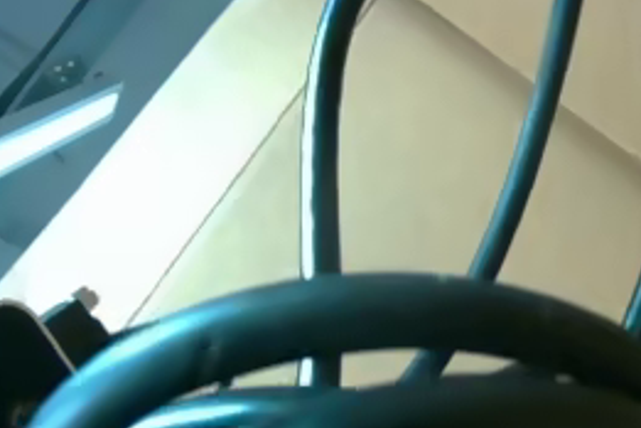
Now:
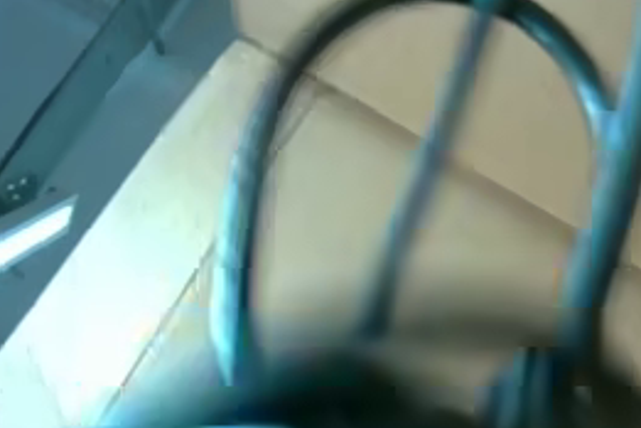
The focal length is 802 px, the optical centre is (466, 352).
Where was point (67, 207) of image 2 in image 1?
[113, 94]
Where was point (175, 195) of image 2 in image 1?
[227, 86]
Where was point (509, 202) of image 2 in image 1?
[568, 124]
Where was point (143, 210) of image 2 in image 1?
[194, 98]
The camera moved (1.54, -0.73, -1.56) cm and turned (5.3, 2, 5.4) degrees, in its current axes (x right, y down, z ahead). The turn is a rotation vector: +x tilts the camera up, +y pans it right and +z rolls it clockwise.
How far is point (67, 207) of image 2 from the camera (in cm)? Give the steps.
Match in image 1: (113, 94)
Lens distortion: small
Corrected for the turn = (113, 94) rotated by (-5.3, -2, -5.4) degrees = (68, 205)
Shift in y = 205 - 207 = -2 px, too small to triangulate
Estimated depth ≈ 335.9 cm
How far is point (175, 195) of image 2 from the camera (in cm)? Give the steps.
Match in image 1: (227, 86)
Lens distortion: small
Corrected for the turn = (227, 86) rotated by (-5.3, -2, -5.4) degrees = (182, 188)
Shift in x = 182 - 175 = 7 px, too small to triangulate
Estimated depth ≈ 104.6 cm
